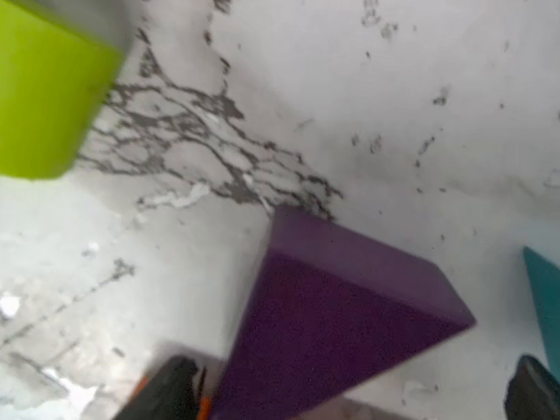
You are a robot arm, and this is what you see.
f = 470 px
- measured depth of the purple triangle located at (325, 320): 4 inches
- measured depth of the lime-green stub located at (1, 74): 4 inches
- measured depth of the surface at (436, 193): 4 inches
- measured depth of the surface at (160, 76): 4 inches
- measured depth of the surface at (380, 165): 4 inches
